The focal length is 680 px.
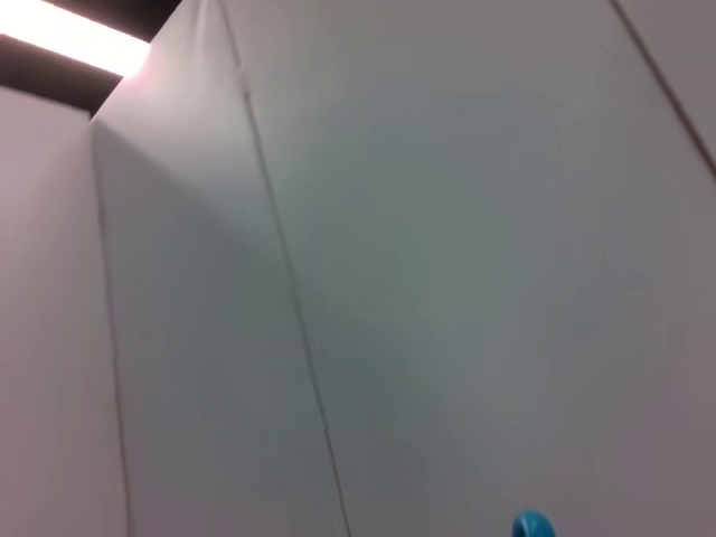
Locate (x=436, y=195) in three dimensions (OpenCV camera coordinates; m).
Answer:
(0.064, -0.067, 0.605)

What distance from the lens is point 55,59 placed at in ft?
9.942

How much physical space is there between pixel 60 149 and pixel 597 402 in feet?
3.203

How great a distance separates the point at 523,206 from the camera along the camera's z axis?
0.540 m

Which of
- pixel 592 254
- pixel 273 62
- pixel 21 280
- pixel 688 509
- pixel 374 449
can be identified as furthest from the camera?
pixel 21 280

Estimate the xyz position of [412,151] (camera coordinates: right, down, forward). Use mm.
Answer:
(44, -111, 636)

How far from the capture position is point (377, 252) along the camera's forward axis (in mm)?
647

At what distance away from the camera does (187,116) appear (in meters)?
0.963

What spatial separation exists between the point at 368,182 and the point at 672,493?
383 millimetres

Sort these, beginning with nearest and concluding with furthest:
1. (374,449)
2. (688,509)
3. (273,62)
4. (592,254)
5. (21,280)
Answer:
(688,509)
(592,254)
(374,449)
(273,62)
(21,280)

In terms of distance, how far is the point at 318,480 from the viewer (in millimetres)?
654

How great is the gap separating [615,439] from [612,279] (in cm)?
10.9

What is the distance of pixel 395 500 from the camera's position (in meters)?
0.581

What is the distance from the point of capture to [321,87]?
2.461 feet

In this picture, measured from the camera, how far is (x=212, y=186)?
2.912ft

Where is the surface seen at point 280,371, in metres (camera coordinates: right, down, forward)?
(-0.091, 0.110, 0.725)

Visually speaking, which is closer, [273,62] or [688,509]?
[688,509]

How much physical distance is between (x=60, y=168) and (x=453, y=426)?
84.4 cm

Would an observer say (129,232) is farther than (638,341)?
Yes

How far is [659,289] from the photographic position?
0.455 m

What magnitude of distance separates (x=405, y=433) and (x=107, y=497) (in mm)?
504

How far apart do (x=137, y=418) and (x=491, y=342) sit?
57.9 cm

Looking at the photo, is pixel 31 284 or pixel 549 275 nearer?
pixel 549 275
